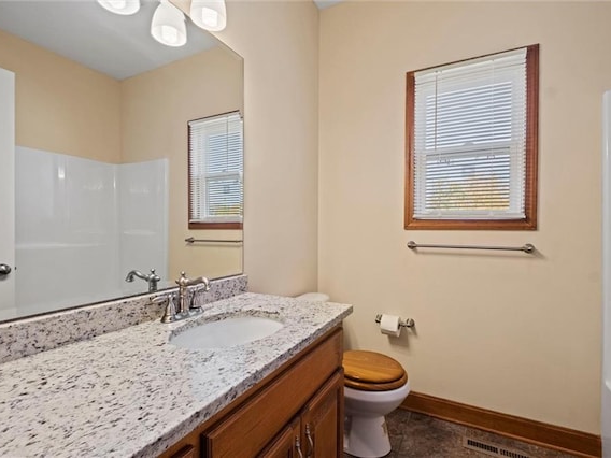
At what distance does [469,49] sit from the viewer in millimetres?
1744

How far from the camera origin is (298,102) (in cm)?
198

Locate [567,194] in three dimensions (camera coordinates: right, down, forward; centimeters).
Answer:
(133, -18, 153)

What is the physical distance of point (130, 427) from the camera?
472mm

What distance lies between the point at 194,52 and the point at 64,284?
995 millimetres

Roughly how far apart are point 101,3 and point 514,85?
6.21 ft

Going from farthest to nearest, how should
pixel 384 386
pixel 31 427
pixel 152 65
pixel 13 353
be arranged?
pixel 384 386, pixel 152 65, pixel 13 353, pixel 31 427

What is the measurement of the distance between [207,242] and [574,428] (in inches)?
80.3

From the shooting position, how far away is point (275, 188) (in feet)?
5.78

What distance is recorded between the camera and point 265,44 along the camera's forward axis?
1677 millimetres

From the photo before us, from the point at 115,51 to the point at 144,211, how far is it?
527mm

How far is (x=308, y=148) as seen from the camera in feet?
6.88

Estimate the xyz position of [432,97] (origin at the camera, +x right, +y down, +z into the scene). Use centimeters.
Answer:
(77, -80, 185)

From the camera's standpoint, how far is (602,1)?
1454 mm

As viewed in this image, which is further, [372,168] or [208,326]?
[372,168]

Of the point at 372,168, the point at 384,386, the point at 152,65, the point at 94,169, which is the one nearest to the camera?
the point at 94,169

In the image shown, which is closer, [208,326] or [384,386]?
[208,326]

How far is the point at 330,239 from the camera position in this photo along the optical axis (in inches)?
86.2

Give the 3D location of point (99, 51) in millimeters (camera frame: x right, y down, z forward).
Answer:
(-636, -551, 973)

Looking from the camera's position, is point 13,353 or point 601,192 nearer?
point 13,353

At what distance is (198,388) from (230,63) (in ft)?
4.51

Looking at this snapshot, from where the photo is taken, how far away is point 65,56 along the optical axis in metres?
0.89

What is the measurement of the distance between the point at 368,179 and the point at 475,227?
71 centimetres
